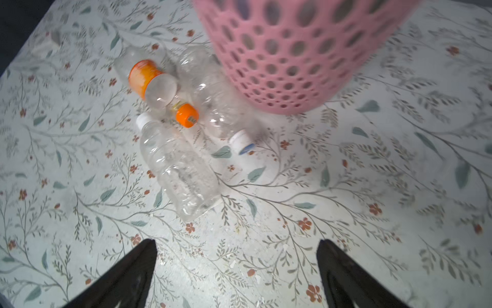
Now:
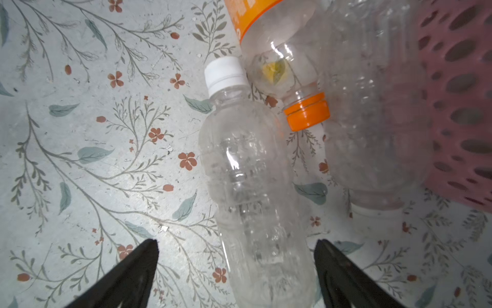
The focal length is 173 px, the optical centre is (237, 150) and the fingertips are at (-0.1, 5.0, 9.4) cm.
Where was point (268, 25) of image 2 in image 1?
[153, 94]
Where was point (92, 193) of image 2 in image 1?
[111, 215]
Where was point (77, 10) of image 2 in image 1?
[86, 135]
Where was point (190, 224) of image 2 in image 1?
[164, 206]
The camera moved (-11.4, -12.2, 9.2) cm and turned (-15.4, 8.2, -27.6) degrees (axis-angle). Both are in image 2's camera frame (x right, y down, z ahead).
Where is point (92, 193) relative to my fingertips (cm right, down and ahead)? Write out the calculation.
Same point in image 1: (111, 215)
Lens distortion: small
Corrected for the turn = (111, 215) rotated by (15.4, -8.2, 27.6) degrees = (65, 95)
Parallax in y = 95 − 193 = -98 px
Pixels from centre = 95 − 150 = -55 px
Depth = (focal length × move down − pixels from centre × move ahead) / parallax = (173 × (-12.2) − (-55) × 9.2) / (-98) = (-2110.6 − (-506)) / (-98) = -1604.6 / (-98) = 16.4 cm
Right of the camera ≈ -13.7 cm
Down from the camera ≈ 3.8 cm
Offset = (right, down, depth) − fingertips = (-13.7, 3.8, 16.4) − (-0.1, 5.0, 9.4) = (-13.6, -1.2, 7.0) cm
Between the fingers? no
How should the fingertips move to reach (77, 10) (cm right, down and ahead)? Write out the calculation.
Same point in image 1: (86, 135)
Lens distortion: small, but non-square pixels can throw off triangulation
Estimated depth ≈ 15.3 cm
Right of the camera ≈ -14.2 cm
Down from the camera ≈ -11.6 cm
Offset = (right, down, depth) − fingertips = (-14.2, -11.6, 15.3) − (-0.1, 5.0, 9.4) = (-14.1, -16.6, 5.9) cm
Between the fingers? no
